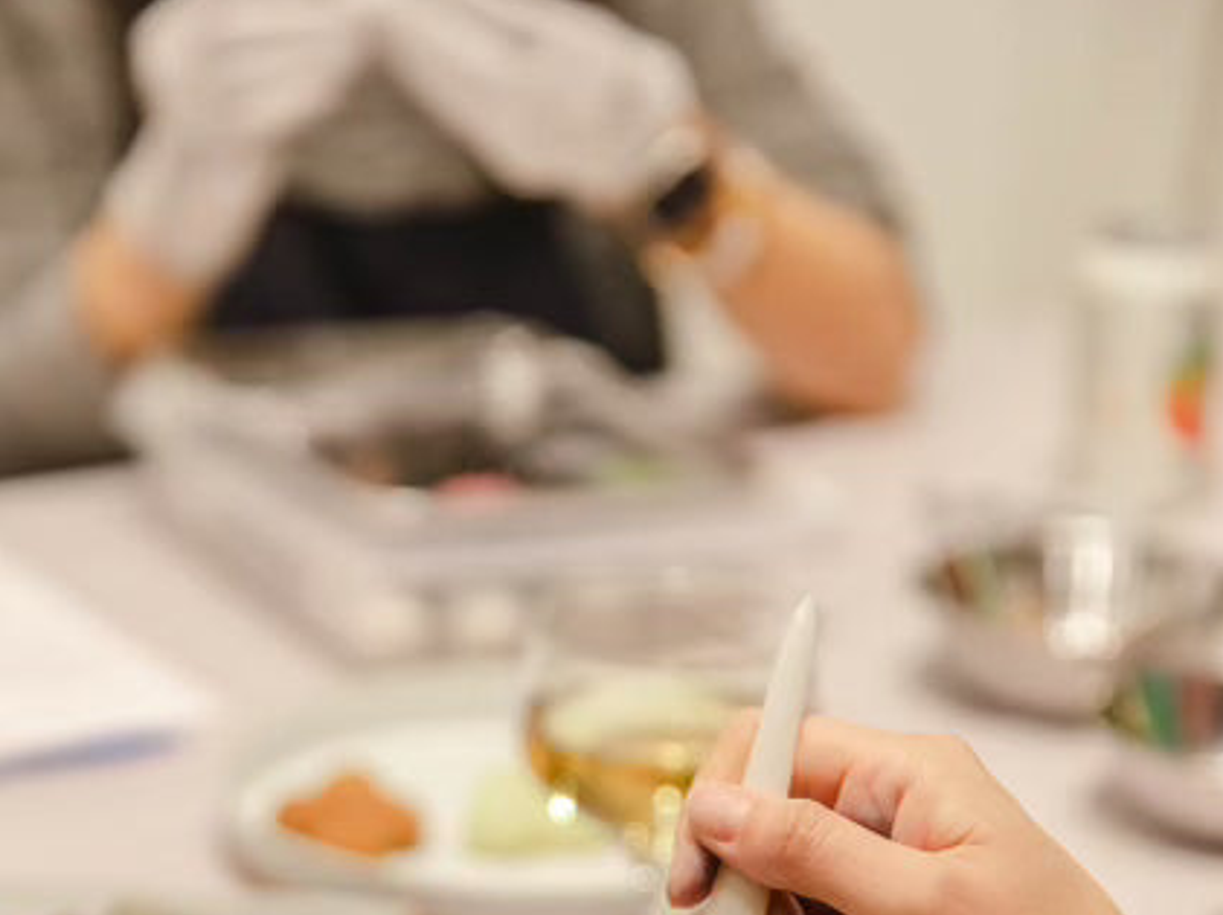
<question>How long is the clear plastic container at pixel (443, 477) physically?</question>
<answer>Roughly 1.0 feet at its longest.</answer>
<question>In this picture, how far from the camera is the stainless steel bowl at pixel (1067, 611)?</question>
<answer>Looks like 5.2 feet.</answer>
